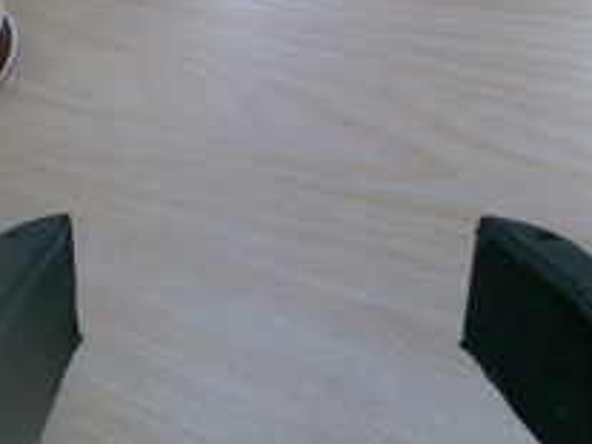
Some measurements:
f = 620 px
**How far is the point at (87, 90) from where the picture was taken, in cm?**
22.6 centimeters or so.

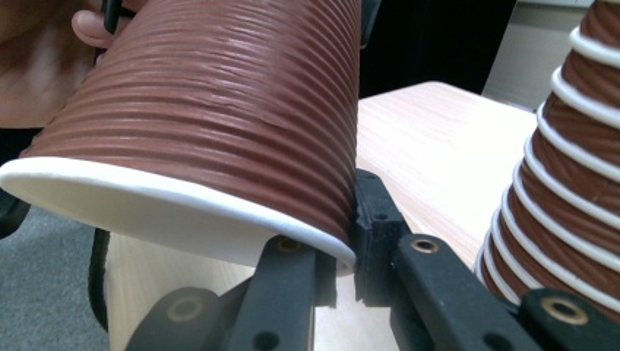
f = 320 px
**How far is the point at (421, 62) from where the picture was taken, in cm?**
103.4 centimeters or so.

